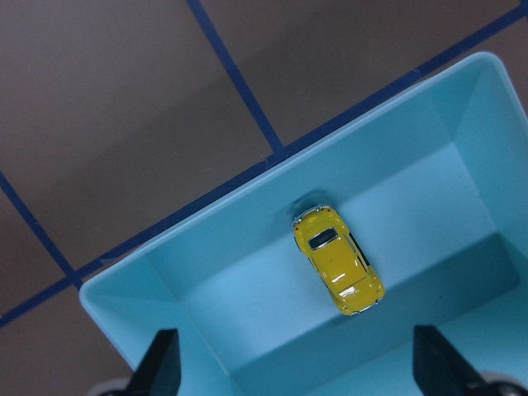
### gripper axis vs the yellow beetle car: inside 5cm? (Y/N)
Y.

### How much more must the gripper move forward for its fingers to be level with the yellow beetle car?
16.9cm.

